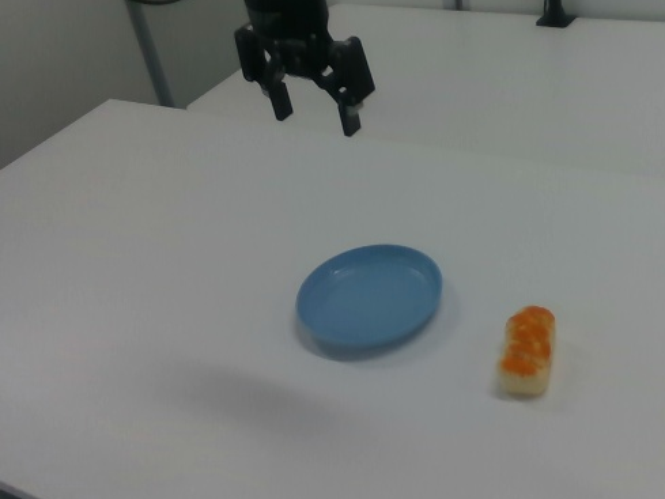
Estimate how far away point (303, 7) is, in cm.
75.8
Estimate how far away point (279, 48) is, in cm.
81.0
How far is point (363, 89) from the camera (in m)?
0.80
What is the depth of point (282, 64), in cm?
82.3
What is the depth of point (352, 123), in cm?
82.6
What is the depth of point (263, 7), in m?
0.75
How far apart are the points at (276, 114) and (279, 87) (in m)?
0.03
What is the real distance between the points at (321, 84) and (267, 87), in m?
0.08
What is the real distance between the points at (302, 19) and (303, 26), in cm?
0.7
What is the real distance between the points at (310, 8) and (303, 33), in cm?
2.3
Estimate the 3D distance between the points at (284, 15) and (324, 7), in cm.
4.4
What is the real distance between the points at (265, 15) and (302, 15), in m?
0.03
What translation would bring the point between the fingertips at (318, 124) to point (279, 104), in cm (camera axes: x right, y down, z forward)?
-4.2, -2.2, 0.6
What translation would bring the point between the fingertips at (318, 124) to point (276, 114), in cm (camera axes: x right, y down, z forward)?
-4.6, -1.1, 1.0
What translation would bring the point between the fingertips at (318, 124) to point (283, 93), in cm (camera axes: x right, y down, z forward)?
-3.9, -3.4, 0.8
